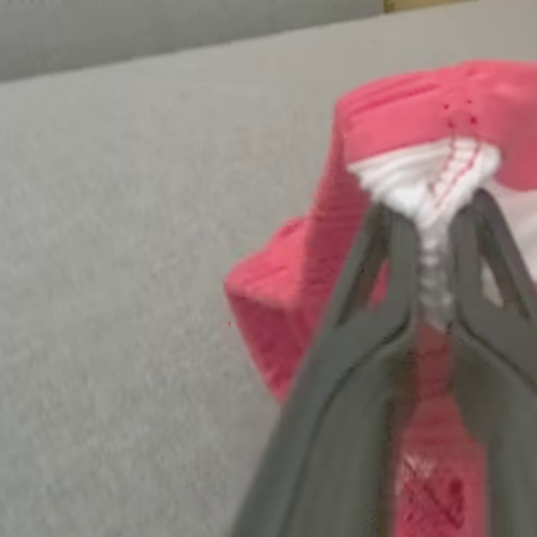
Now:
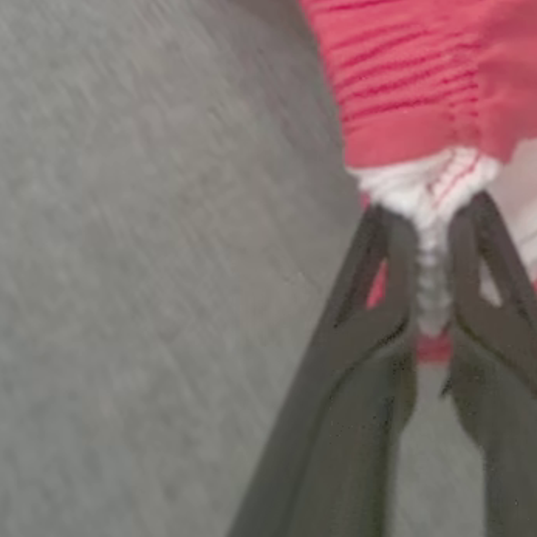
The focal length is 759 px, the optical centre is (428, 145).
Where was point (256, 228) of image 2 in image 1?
out of view
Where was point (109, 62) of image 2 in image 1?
out of view
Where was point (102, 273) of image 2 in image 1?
out of view
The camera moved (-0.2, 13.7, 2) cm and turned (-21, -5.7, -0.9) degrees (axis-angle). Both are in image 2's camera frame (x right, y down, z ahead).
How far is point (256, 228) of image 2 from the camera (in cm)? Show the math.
Match in image 1: out of view, so can't triangulate
Depth ≈ 13.8 cm
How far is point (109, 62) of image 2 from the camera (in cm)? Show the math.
Match in image 1: out of view, so can't triangulate
Depth ≈ 14.5 cm
